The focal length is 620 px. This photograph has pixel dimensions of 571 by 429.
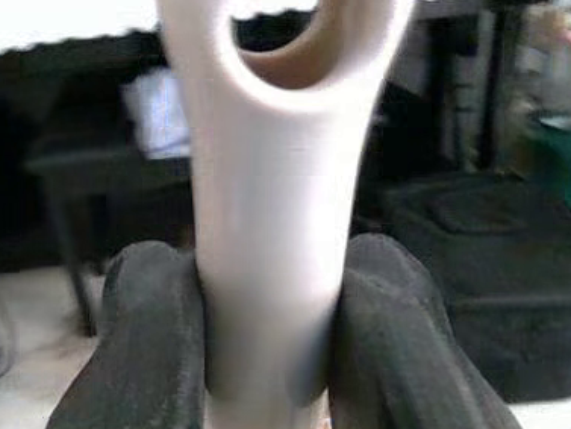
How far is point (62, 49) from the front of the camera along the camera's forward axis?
40.33 inches

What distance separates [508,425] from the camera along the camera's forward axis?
0.263 feet

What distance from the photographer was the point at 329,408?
0.305ft

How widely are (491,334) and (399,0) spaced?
954 mm

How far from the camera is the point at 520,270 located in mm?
988

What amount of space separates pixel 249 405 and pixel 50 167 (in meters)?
1.020

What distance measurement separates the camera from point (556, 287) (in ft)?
3.125

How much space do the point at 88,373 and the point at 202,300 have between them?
0.064ft

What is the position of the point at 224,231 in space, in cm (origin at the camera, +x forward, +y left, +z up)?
(7.6, 0.7, -0.2)

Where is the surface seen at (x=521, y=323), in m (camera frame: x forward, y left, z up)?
(0.947, -0.345, -0.161)

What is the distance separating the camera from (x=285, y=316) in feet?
0.266

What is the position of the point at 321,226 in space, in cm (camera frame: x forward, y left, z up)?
(7.6, -0.4, -0.2)

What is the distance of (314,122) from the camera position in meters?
0.067

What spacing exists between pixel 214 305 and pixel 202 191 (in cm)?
1.7

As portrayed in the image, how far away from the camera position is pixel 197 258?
0.084m

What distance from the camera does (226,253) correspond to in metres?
0.077

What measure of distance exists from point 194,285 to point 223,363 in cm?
1.2

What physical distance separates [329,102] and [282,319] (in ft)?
0.097
